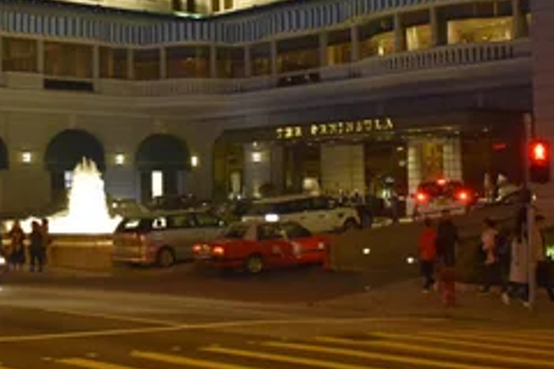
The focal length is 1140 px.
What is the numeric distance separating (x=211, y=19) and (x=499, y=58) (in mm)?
19257

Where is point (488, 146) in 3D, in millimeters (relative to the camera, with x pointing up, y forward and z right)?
(1765, 53443, 9625)

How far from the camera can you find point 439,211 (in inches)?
1638

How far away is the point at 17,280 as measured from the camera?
3302cm

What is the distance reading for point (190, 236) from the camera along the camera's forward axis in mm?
36588

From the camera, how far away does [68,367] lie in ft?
45.9

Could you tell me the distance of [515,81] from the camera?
50.1 metres

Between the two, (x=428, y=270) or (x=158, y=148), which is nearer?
(x=428, y=270)

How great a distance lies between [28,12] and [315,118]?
614 inches

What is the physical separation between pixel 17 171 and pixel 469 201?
2499 cm

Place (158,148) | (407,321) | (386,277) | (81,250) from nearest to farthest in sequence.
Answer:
(407,321), (386,277), (81,250), (158,148)

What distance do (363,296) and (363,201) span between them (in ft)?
65.8

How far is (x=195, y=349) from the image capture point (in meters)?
16.2

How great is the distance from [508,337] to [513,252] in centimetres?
558

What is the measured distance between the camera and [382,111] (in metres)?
55.0

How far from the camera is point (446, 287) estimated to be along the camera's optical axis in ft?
80.9

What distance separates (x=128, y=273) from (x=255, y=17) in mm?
29168

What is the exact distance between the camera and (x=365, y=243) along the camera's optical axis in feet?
121

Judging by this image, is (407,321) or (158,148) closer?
(407,321)

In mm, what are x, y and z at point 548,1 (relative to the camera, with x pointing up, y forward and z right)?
(4891, 31010, 7171)

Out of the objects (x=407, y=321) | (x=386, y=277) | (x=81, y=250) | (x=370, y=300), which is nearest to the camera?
(x=407, y=321)

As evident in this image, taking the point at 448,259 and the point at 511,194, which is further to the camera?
the point at 511,194

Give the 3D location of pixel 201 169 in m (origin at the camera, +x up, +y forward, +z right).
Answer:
(0.85, 64.26, -4.25)
